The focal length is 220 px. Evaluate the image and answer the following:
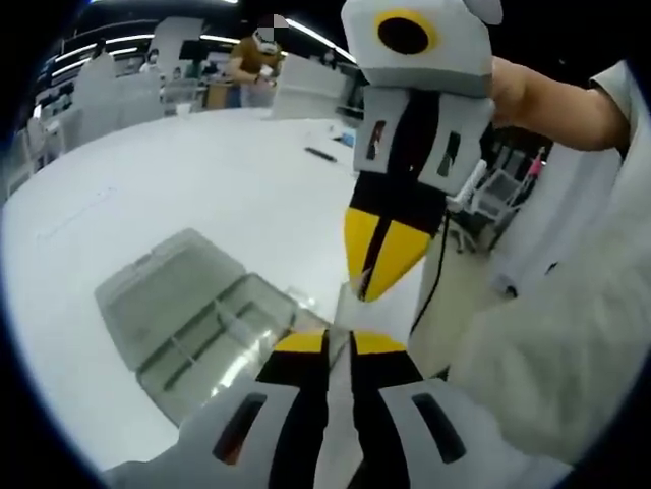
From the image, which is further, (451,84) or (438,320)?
(438,320)

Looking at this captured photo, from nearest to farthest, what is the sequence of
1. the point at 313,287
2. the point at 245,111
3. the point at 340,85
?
the point at 313,287 → the point at 245,111 → the point at 340,85

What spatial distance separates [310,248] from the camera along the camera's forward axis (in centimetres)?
33.1

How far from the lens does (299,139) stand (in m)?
0.784

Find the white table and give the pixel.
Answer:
(203,183)

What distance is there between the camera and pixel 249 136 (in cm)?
66.3

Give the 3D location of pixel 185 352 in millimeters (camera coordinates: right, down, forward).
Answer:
(-117, 90, 120)

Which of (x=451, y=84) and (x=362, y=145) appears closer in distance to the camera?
(x=451, y=84)

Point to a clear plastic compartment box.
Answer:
(219, 346)

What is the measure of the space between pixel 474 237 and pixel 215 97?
473.3 cm

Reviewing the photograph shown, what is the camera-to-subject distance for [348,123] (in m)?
1.519

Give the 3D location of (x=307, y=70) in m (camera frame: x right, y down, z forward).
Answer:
(-0.156, -0.934, 0.950)

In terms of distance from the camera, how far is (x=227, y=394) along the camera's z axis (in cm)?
4.7

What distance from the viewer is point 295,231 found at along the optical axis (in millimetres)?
349

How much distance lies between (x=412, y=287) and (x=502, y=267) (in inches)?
101.31

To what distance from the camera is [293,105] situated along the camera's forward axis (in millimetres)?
1034

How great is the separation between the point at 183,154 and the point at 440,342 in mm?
1666

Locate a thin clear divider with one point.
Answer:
(343, 309)

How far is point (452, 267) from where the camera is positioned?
198.1 cm

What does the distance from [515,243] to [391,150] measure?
9.410 feet
